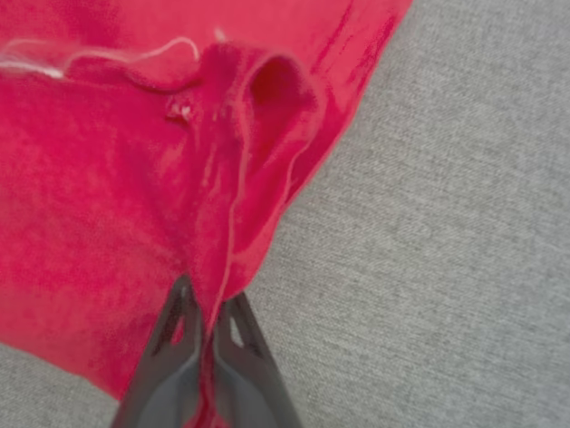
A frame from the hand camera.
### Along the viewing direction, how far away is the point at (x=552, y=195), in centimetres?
15.9 cm

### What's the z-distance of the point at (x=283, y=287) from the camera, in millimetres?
145 mm

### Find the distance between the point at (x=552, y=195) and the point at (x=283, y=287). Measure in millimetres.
89 mm

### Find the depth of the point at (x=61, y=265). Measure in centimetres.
13.0 cm

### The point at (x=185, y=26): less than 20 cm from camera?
Yes

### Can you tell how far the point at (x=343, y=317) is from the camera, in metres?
0.146 m

